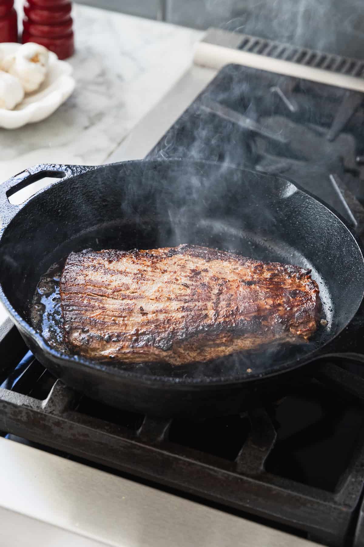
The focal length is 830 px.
1. Am I right that the handle hole in skillet at (32, 185) is closer to the camera than the spot at (86, 291), or not?
no
2. what is distance between the handle hole in skillet at (32, 185) and the spot at (49, 264)
I need it in cm. Number only.
12.5
3. Find the depth of the spot at (49, 264). I need it in cm. Number only.
64.9
4. What's the camera's distance to the spot at (109, 36) in cm? Number only.
104.1
